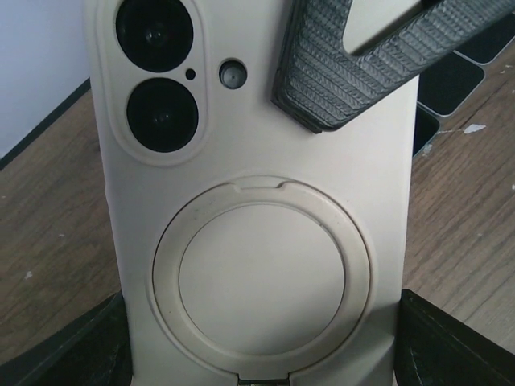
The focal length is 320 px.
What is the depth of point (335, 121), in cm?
6.7
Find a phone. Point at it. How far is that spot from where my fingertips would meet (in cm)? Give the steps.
Where the fingertips would meet: at (262, 310), depth ~ 9.5 cm
Phone: at (260, 225), depth ~ 7.5 cm
Ahead = object depth - fingertip depth = 7.5 - 9.5 = -2.0 cm
Right of the fingertips ~ -0.1 cm
Down from the fingertips ~ -2.8 cm
Total distance = sqrt(ahead**2 + right**2 + down**2) = sqrt((-2.0)**2 + (-0.1)**2 + (-2.8)**2) = 3.4 cm
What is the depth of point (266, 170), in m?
0.073
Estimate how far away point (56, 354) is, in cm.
5.8
